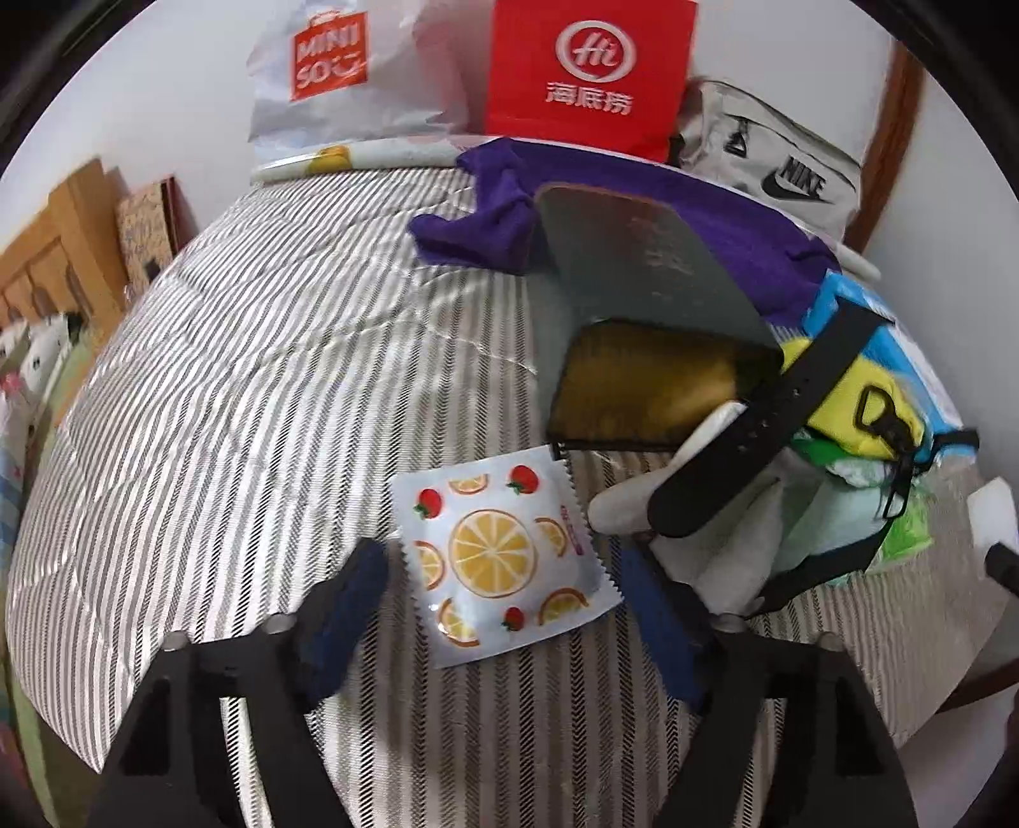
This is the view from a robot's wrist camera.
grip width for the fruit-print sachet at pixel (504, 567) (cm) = 6.1
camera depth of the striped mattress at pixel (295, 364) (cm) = 16.5
